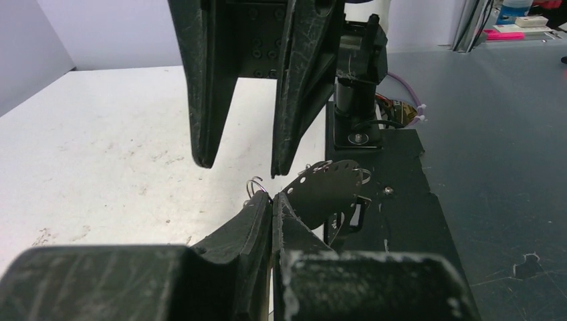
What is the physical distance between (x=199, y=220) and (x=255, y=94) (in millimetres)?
312

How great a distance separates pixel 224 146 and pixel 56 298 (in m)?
0.446

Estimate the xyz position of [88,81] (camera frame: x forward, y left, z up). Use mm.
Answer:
(728, 492, 211)

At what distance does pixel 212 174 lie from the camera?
422 millimetres

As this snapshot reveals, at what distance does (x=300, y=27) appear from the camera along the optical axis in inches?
5.23

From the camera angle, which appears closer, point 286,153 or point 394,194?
point 286,153

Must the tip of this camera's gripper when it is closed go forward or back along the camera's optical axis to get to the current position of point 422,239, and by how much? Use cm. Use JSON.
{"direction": "forward", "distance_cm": 16.1}

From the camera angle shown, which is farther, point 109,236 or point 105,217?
point 105,217

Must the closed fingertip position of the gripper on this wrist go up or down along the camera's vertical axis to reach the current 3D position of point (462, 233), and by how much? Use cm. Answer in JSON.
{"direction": "down", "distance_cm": 5.9}

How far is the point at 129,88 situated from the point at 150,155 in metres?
0.292

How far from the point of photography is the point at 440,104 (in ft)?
1.635

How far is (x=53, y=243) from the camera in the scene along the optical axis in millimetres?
355

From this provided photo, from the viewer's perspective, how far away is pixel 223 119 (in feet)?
0.536

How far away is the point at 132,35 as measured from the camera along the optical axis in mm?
765

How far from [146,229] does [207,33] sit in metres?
0.295

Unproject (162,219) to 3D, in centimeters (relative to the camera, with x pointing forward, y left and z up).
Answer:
(36.7, 15.2, -7.1)

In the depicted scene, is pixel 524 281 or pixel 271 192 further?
pixel 271 192

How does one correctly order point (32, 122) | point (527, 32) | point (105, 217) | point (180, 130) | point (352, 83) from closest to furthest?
point (105, 217) < point (352, 83) < point (180, 130) < point (32, 122) < point (527, 32)

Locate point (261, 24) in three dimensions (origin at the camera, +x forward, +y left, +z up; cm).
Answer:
(16.6, 1.2, 8.0)

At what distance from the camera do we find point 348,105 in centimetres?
46.1

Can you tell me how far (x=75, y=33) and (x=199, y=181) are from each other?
0.692 m

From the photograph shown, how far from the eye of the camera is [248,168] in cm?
42.4

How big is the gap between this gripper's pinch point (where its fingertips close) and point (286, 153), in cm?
2.6

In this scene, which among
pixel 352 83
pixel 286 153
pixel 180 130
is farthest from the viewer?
pixel 180 130

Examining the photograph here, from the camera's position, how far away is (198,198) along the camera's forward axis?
388 mm

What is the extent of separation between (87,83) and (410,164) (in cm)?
76.5

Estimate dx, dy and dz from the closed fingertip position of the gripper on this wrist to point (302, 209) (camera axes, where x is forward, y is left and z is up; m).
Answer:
(0.027, -0.018, -0.011)
